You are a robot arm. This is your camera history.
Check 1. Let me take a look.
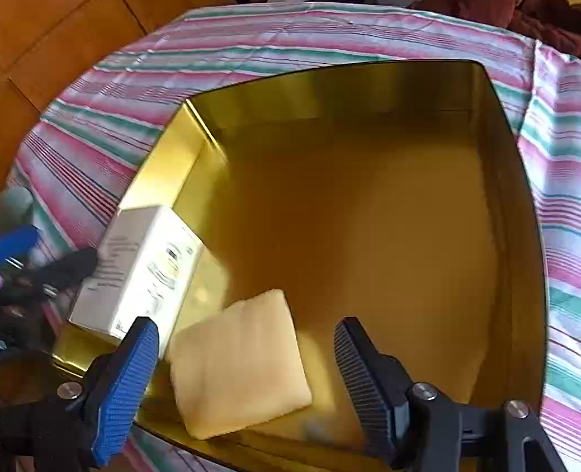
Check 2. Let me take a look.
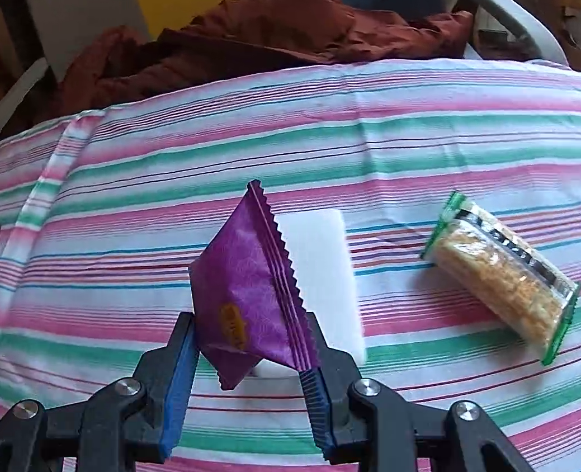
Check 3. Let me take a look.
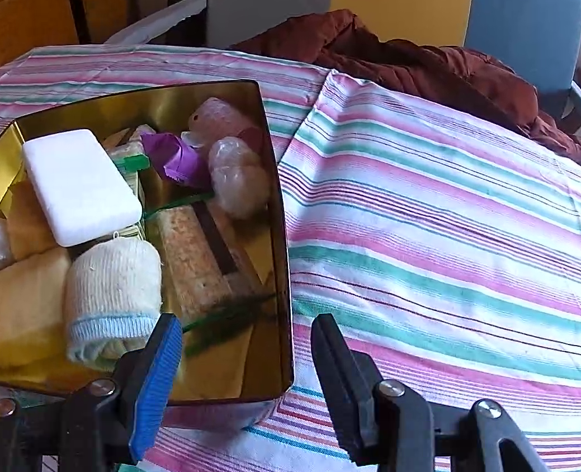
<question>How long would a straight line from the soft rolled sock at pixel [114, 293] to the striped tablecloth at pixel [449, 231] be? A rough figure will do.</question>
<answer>Approximately 25 cm</answer>
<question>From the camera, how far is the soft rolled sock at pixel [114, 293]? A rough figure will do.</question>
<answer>Approximately 15 cm</answer>
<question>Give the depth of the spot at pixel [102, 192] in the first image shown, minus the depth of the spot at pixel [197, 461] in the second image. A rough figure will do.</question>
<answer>21 cm</answer>
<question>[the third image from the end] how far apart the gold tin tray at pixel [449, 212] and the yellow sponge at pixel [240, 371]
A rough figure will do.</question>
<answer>Approximately 17 cm</answer>
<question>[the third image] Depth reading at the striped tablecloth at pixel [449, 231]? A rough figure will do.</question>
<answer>Approximately 27 cm</answer>
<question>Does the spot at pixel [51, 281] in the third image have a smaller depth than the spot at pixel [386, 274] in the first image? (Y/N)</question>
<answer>Y</answer>
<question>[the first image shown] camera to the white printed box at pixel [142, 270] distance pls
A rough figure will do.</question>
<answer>Approximately 20 cm</answer>
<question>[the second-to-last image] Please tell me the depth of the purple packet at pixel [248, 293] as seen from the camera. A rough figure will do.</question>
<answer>Approximately 10 cm</answer>
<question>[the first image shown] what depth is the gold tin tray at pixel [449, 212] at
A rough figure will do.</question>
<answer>Approximately 22 cm</answer>
